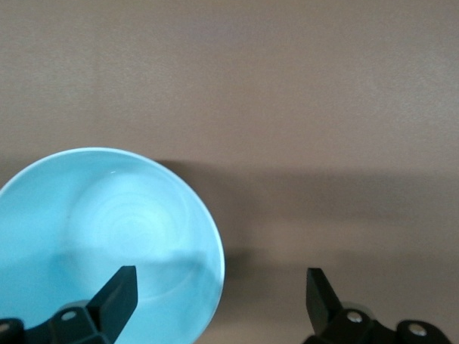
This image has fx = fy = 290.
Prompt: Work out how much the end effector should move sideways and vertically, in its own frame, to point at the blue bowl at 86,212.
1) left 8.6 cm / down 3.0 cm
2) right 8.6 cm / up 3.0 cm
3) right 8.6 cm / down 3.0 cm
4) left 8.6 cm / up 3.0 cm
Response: 4)

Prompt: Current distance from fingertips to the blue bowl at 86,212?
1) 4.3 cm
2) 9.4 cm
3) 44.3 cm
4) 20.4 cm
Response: 2)

